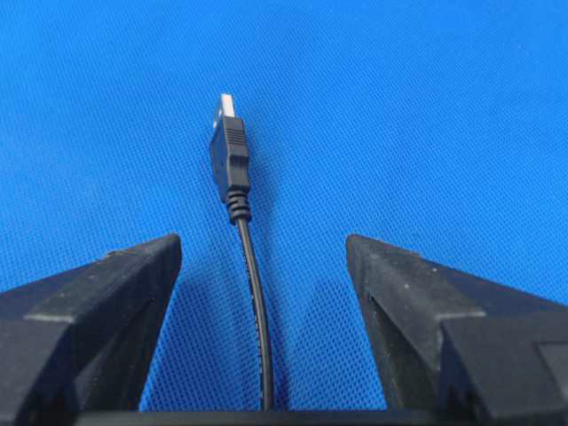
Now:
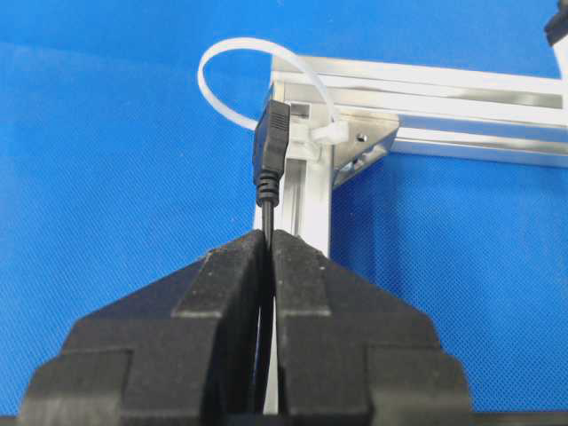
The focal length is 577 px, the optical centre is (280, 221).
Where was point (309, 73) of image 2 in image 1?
out of view
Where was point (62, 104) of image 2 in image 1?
out of view
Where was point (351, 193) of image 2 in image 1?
out of view
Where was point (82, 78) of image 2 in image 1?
out of view
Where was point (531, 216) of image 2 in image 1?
out of view
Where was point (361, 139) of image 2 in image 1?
out of view
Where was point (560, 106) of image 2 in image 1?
out of view
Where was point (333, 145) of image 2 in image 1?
out of view
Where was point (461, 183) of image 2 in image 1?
out of view
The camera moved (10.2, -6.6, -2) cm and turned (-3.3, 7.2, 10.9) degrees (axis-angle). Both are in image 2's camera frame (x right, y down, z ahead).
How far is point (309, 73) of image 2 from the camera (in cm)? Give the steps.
Same point in image 1: out of view, so can't triangulate
Estimated depth ~ 19.8 cm
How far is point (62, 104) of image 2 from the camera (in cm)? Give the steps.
Same point in image 1: out of view, so can't triangulate
Estimated depth ~ 27.6 cm
